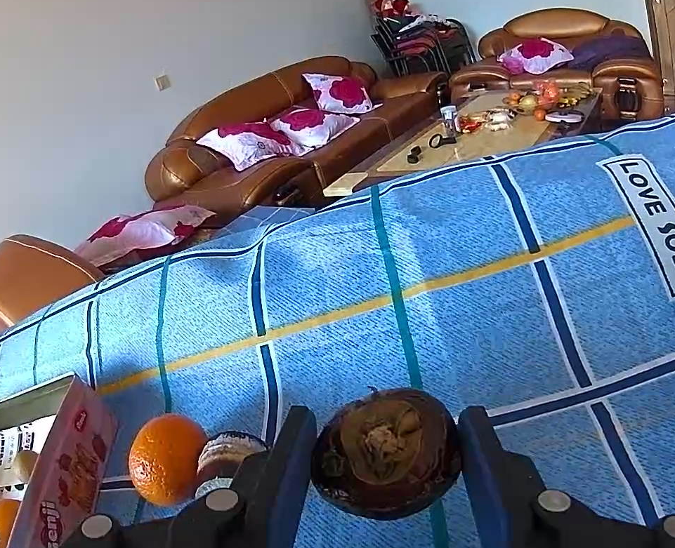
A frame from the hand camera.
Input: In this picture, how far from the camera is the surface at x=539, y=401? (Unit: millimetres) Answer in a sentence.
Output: The z-distance from the camera to the surface at x=539, y=401 is 169 mm.
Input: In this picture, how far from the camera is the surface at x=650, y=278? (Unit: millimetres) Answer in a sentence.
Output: The z-distance from the camera to the surface at x=650, y=278 is 175 mm.
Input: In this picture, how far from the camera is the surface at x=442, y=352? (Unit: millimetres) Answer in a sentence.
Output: The z-distance from the camera to the surface at x=442, y=352 is 207 mm.
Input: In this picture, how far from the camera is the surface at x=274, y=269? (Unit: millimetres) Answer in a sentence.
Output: The z-distance from the camera to the surface at x=274, y=269 is 255 mm.
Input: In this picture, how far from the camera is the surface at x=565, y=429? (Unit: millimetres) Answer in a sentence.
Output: The z-distance from the camera to the surface at x=565, y=429 is 152 mm.
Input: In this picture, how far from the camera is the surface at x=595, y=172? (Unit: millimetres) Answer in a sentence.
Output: The z-distance from the camera to the surface at x=595, y=172 is 212 mm.
